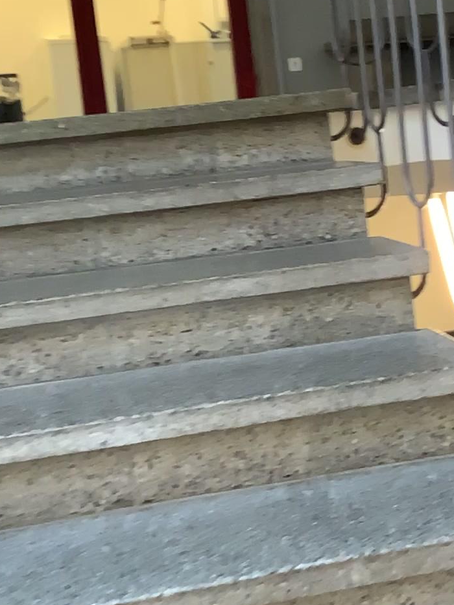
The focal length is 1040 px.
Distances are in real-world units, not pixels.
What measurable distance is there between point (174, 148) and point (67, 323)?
0.72 metres

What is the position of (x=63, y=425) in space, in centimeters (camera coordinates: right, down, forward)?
(-27, 20, 173)

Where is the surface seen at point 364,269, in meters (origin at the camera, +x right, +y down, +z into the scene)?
(0.27, -0.07, 2.05)

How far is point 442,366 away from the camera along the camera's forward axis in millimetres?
1827

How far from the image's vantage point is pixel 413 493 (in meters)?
1.66

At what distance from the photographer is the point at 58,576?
1.50 meters

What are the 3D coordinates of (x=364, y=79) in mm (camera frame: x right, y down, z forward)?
(337, -546, 2504)

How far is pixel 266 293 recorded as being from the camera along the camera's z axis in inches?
79.7

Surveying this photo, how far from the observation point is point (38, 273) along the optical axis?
2.12 m

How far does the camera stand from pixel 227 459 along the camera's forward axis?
1.77 meters

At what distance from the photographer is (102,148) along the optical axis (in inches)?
99.6

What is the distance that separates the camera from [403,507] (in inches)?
63.6

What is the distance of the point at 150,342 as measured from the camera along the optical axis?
2021 millimetres
